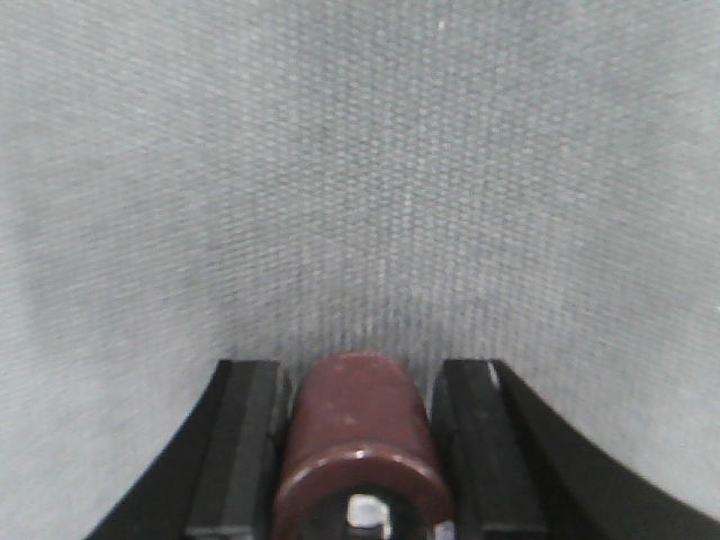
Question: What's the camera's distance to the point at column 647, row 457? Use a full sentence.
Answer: Measured from the camera, the point at column 647, row 457 is 13.1 cm away.

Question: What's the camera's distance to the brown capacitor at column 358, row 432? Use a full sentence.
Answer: Measured from the camera, the brown capacitor at column 358, row 432 is 8.6 cm away.

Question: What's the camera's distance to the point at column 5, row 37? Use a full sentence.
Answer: Measured from the camera, the point at column 5, row 37 is 10.9 cm away.

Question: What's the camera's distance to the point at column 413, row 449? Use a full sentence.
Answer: Measured from the camera, the point at column 413, row 449 is 8.6 cm away.

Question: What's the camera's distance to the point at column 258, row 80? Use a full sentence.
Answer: Measured from the camera, the point at column 258, row 80 is 11.1 cm away.

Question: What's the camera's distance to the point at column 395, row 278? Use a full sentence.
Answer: Measured from the camera, the point at column 395, row 278 is 12.1 cm away.

